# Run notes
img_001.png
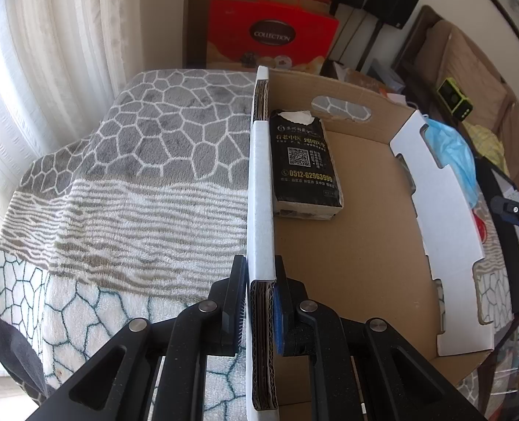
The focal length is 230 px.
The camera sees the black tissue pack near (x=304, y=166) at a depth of 16.2 centimeters.
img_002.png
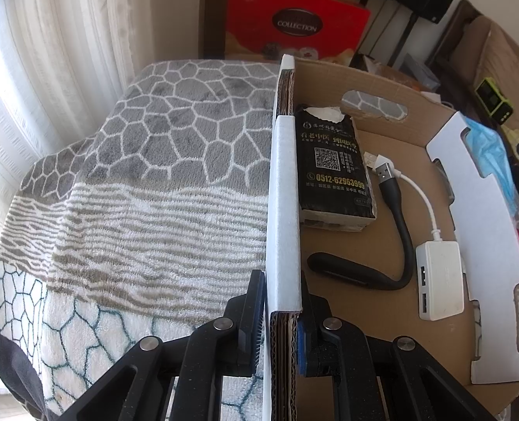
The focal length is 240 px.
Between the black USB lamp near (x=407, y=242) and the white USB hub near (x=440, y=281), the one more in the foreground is the white USB hub.
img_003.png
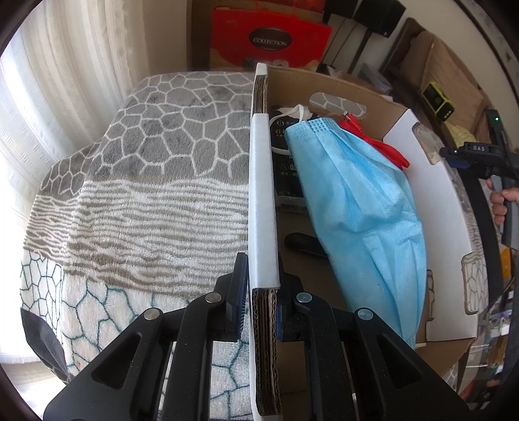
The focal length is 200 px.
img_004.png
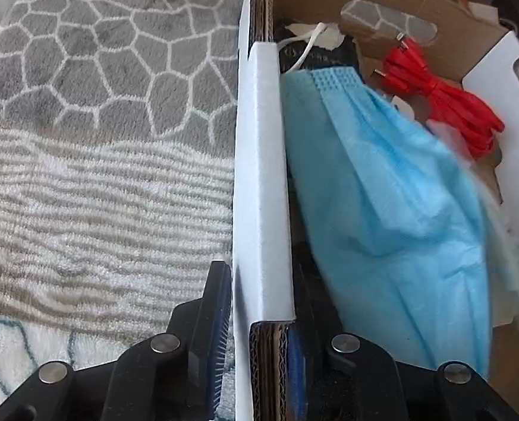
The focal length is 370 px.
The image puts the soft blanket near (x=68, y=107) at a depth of 16.1 centimeters.
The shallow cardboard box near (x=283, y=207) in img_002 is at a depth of 8.9 centimeters.
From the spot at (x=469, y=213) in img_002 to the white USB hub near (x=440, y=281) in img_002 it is 7.9 centimeters.
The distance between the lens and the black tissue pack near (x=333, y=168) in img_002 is 14.7 centimeters.
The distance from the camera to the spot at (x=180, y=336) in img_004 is 8.4 centimeters.
